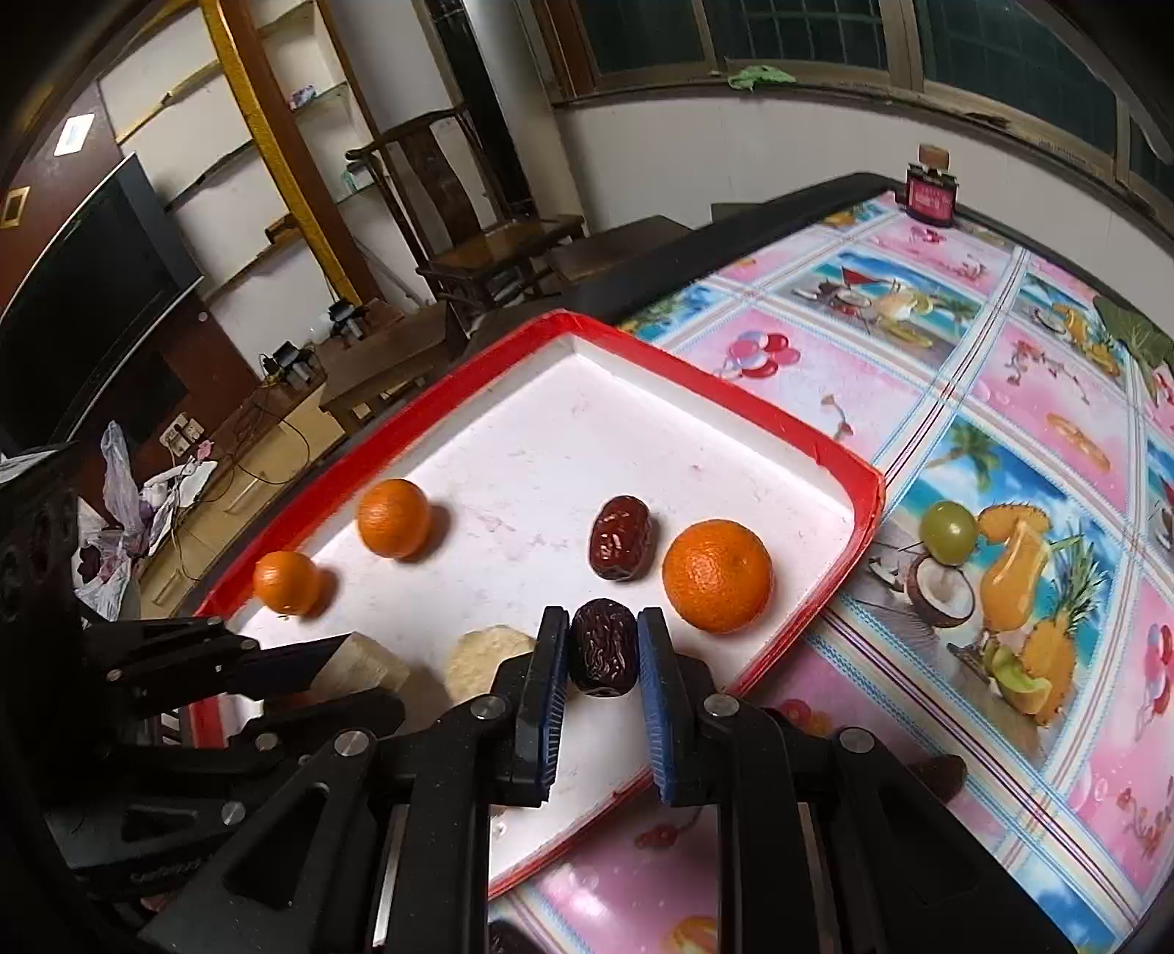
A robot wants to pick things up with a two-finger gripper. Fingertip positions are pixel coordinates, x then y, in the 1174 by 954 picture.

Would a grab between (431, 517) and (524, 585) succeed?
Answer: No

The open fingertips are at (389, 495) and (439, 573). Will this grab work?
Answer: Yes

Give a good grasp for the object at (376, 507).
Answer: [[366, 578], [449, 489]]

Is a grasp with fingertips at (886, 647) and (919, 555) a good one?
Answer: No

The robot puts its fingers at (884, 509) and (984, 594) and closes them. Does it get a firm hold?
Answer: No

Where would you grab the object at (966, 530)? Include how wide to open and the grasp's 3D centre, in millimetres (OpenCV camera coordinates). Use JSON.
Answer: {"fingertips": [[937, 476], [949, 620]], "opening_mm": 67, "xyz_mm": [138, 15, 141]}

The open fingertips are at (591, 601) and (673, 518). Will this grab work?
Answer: Yes

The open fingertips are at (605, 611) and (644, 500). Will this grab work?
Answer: Yes

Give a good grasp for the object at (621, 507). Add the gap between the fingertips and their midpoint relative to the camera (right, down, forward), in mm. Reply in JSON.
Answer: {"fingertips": [[574, 600], [671, 505]], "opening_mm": 54, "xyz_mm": [10, 18, 173]}

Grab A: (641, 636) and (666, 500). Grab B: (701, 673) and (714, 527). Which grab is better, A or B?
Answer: B

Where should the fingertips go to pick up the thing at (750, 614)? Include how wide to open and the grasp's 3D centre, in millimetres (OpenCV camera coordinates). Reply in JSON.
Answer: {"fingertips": [[617, 622], [809, 561]], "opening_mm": 73, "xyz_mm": [41, 31, 152]}

